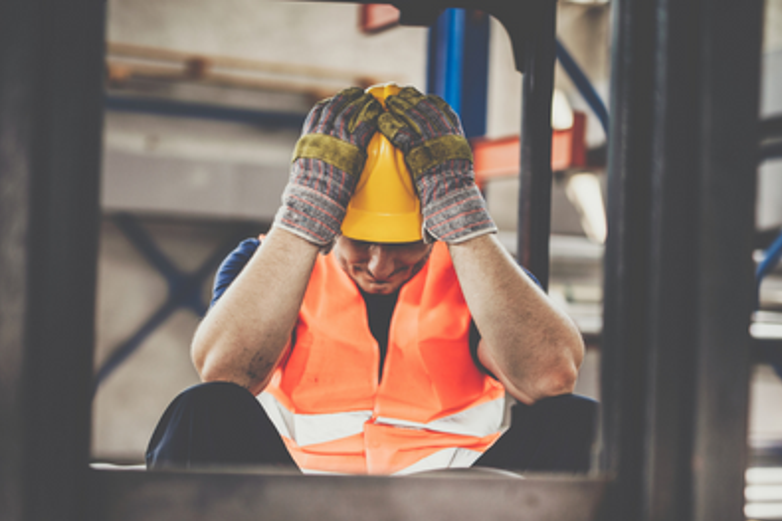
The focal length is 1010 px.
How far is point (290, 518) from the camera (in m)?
1.090
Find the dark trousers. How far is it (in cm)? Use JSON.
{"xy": [258, 438], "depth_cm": 156.8}
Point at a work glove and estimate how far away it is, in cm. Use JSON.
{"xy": [327, 165], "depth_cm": 141.1}
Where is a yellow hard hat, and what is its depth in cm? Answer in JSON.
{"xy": [385, 193], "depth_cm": 154.5}
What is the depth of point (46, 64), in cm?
105.6
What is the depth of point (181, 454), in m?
1.516
